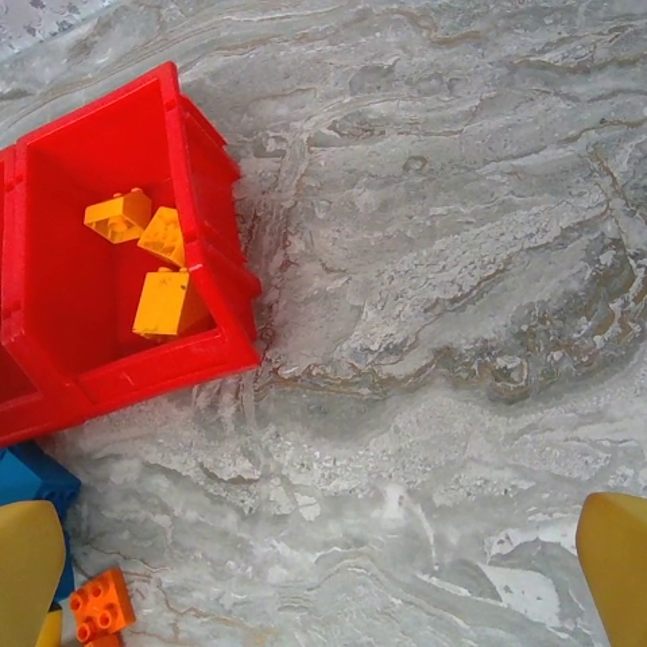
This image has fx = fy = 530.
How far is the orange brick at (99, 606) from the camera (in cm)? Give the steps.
Physical size ≈ 3.2 cm
Edge pixels: (75, 619), (127, 593)
Apparent size = sqrt((127 - 75)^2 + (619 - 593)^2) = 58 px
Depth = focal length * physical size / apparent size = 530 * 3.2 / 58 = 29.2 cm
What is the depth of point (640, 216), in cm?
26.2
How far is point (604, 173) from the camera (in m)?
0.275
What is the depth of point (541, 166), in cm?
28.8
